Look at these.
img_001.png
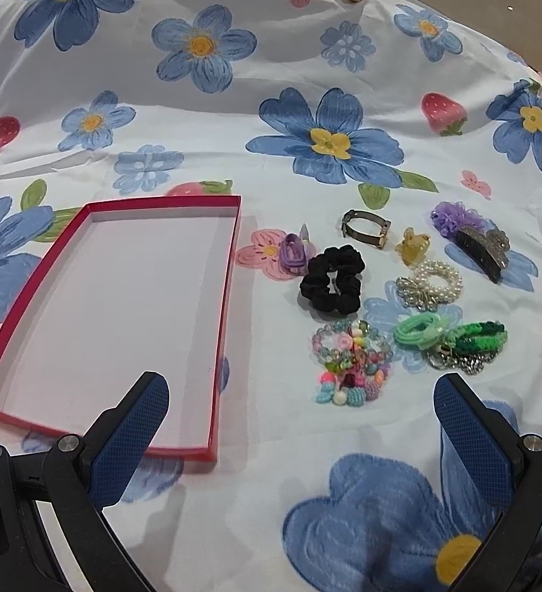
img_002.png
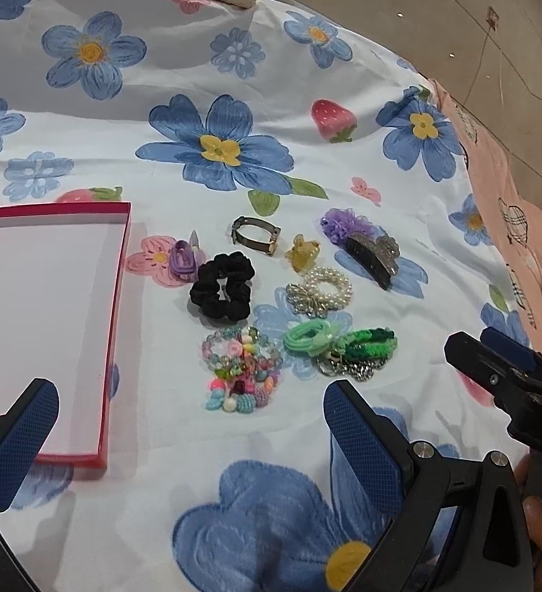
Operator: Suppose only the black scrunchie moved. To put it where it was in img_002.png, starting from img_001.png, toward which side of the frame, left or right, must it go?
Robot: left
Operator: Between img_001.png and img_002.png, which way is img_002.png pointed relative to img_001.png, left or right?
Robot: right
